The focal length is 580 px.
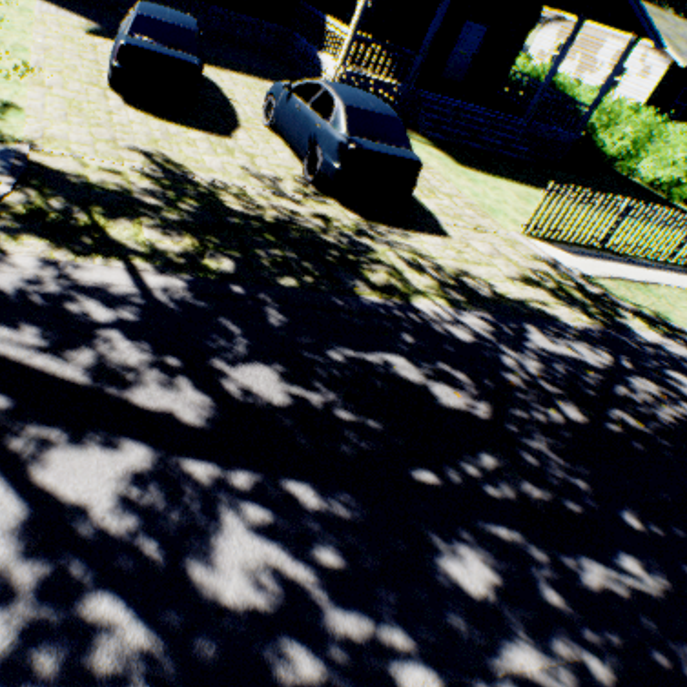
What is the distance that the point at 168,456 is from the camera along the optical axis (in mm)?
4722

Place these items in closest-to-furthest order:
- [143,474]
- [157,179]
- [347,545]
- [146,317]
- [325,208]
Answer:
[143,474], [347,545], [146,317], [157,179], [325,208]

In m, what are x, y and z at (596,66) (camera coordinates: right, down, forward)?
(14.70, -16.56, 36.59)

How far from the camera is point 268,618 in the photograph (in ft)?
13.3

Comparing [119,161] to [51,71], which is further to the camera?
[51,71]

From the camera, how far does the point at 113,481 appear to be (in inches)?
170

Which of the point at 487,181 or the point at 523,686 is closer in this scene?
the point at 523,686

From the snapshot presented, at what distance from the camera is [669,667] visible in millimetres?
5301

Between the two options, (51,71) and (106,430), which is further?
(51,71)

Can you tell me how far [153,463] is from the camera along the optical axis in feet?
15.1

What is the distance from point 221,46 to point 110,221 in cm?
1486

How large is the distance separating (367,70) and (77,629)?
1911 cm

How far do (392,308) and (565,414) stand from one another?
2501 mm

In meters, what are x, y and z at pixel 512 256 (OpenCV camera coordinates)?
(3.21, -1.75, 12.04)

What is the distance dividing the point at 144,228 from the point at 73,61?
7.71m

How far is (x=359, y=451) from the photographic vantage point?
576 centimetres

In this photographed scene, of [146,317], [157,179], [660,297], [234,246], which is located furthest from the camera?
[660,297]

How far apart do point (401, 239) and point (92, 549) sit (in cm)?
793

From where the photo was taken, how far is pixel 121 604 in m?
3.66

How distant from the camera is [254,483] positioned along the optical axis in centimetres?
489

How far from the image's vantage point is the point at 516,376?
8.19 metres

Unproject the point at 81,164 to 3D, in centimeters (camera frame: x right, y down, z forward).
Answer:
(-401, -273, 823)

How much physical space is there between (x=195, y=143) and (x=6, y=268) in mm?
6037
